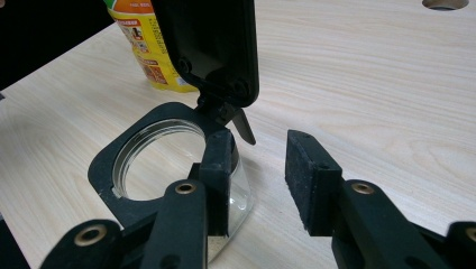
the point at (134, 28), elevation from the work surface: 85 mm.
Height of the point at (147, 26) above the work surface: 88 mm.
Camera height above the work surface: 186 mm.
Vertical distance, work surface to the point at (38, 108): 0 mm.
